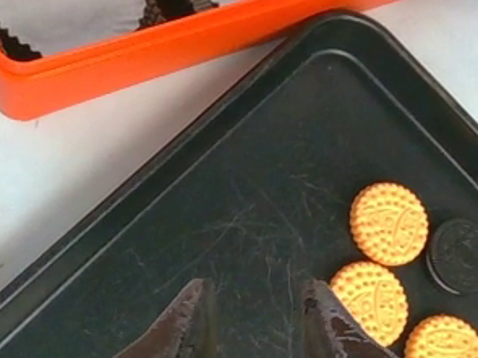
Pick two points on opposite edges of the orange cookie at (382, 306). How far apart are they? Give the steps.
True size: about 4.6 cm
Opposite edges: (348, 265), (402, 330)
Size in pixels = sqrt((402 - 348)^2 + (330 - 265)^2) = 85 px
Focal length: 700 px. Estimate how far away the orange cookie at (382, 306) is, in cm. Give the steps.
Depth = focal length * true size / size in pixels = 700 * 4.6 / 85 = 37.9 cm
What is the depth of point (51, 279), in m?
0.33
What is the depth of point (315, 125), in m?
0.41
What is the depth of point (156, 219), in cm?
36.4
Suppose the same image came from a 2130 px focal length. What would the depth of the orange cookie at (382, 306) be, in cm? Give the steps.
Depth = focal length * true size / size in pixels = 2130 * 4.6 / 85 = 115.3 cm
